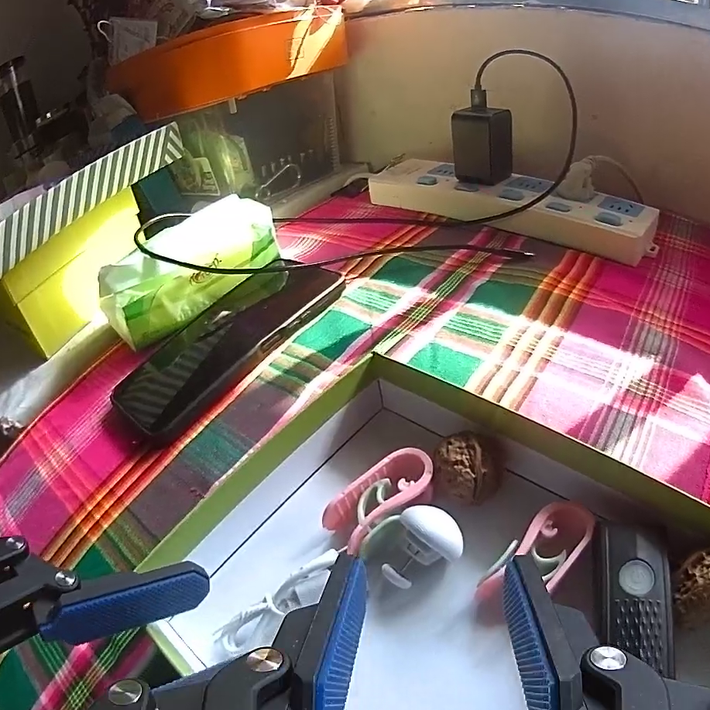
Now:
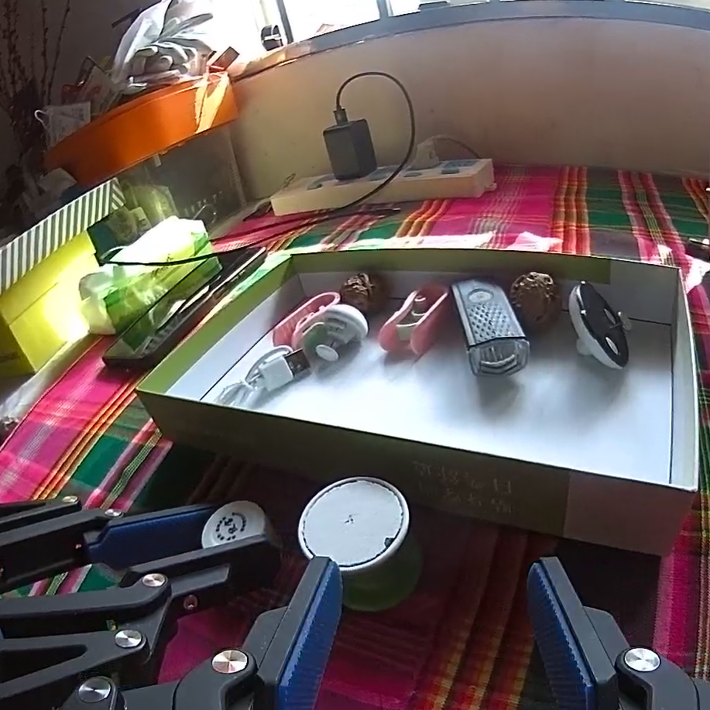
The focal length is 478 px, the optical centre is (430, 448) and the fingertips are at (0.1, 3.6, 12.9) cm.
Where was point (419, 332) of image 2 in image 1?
[539, 598]
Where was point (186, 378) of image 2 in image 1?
[193, 548]
